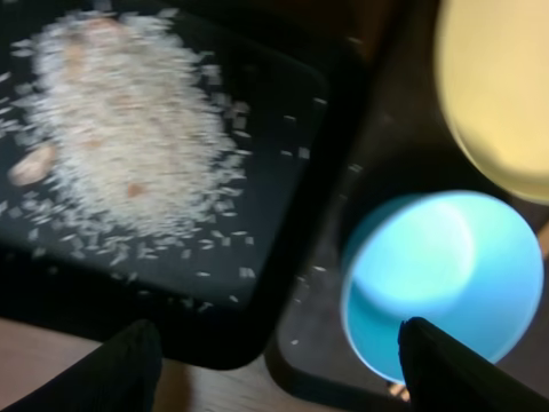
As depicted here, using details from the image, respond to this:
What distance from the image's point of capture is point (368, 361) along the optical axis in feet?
0.694

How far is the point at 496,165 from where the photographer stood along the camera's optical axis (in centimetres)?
23.7

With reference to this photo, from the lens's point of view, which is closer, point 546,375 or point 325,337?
point 325,337

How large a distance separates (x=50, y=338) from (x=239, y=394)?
0.131 meters

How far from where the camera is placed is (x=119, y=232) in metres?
0.220

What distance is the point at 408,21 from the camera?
0.693 feet

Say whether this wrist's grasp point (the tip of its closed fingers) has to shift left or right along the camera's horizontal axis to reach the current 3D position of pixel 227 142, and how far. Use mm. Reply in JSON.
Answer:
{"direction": "left", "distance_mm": 27}

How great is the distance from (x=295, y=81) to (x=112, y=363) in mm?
179

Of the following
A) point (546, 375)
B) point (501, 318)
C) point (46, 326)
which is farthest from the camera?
point (546, 375)

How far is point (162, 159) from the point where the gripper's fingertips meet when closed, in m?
0.143

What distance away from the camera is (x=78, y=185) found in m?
0.209

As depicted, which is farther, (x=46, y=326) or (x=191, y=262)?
(x=191, y=262)

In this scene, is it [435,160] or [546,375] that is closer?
[435,160]

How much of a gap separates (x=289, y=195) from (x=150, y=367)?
152 millimetres

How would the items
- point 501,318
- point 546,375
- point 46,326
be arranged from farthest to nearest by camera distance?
point 546,375, point 501,318, point 46,326

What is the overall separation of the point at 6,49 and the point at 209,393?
0.791 ft

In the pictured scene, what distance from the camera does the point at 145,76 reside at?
198 mm

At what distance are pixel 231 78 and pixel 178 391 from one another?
8.30 inches

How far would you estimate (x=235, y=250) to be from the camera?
9.17 inches

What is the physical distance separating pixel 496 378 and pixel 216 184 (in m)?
0.179

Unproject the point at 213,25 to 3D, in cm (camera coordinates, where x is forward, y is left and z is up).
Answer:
(19.8, 3.3, 9.6)

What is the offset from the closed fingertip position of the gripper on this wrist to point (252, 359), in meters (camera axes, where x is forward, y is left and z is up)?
(0.112, 0.012, -0.052)

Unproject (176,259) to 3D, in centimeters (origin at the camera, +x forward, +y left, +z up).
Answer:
(23.0, 6.0, -3.3)

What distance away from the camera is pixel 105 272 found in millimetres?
226

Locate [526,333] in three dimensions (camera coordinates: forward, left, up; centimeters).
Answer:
(28.0, -19.3, -9.8)

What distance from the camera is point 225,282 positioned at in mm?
238

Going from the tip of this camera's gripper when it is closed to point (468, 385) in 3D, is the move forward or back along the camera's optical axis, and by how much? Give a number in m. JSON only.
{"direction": "back", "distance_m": 0.032}
